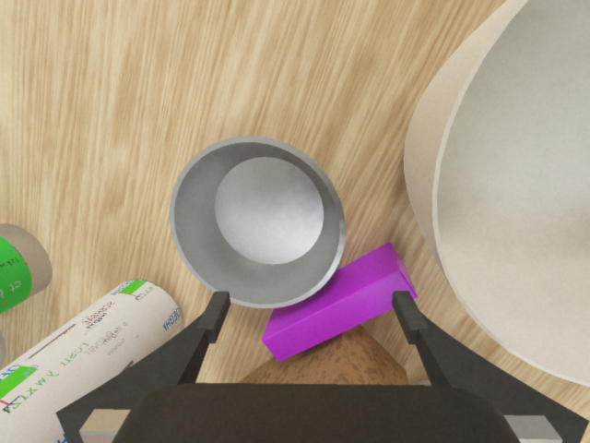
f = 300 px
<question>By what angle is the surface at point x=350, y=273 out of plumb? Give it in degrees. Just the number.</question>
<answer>0</answer>
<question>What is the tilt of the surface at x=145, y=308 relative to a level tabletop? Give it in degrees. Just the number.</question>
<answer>90</answer>
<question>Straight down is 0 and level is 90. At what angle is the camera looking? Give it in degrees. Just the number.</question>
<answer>21</answer>
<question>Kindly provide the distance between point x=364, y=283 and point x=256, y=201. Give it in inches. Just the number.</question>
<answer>2.9</answer>
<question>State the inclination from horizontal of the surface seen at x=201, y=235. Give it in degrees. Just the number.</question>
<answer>67</answer>
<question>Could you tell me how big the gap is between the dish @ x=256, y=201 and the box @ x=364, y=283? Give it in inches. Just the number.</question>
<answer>0.3</answer>
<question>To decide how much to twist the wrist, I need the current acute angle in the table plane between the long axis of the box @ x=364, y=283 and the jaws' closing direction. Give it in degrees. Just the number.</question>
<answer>34</answer>
